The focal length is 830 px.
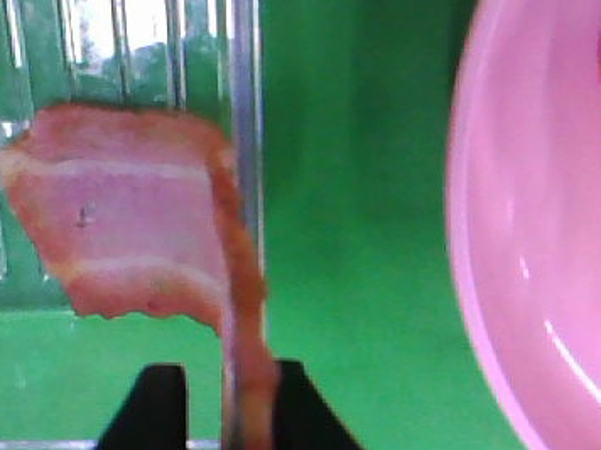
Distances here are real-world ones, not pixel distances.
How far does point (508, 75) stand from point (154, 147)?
70 mm

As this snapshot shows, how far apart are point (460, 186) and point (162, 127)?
61 millimetres

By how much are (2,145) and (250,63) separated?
0.057m

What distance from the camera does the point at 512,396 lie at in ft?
0.545

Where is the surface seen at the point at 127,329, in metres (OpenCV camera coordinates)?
(-0.041, 0.025, 0.194)

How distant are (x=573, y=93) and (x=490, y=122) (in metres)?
0.024

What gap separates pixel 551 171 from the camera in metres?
0.174

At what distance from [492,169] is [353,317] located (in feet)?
0.170

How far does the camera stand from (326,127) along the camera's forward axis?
0.582 feet

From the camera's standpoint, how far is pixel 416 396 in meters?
0.204

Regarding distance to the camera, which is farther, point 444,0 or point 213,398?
point 213,398

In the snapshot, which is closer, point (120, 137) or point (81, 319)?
point (120, 137)

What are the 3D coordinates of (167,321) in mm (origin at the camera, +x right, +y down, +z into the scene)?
(-31, 23, 194)

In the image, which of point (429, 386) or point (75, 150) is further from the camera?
point (429, 386)

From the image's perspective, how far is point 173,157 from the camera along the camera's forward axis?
0.559 ft

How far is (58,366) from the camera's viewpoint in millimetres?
197

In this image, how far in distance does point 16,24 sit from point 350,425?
12.1 centimetres

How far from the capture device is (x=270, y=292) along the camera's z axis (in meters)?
0.192

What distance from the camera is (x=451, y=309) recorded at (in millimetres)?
195

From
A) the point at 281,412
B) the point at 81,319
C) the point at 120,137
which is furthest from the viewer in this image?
the point at 81,319

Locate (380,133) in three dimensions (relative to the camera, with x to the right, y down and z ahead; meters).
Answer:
(0.017, -0.019, 0.179)

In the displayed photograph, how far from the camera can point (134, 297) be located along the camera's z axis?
18.7cm

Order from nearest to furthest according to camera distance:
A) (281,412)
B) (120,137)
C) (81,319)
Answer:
(281,412) < (120,137) < (81,319)
